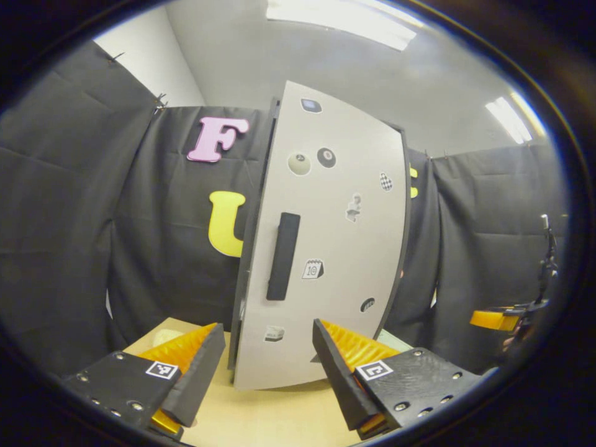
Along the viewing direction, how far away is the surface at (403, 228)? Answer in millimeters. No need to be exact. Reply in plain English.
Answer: From the viewpoint of this photo, the surface at (403, 228) is 541 mm away.
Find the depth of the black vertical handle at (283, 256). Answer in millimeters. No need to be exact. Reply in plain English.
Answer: The picture puts the black vertical handle at (283, 256) at a depth of 394 mm.
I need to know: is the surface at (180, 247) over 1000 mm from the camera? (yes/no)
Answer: no
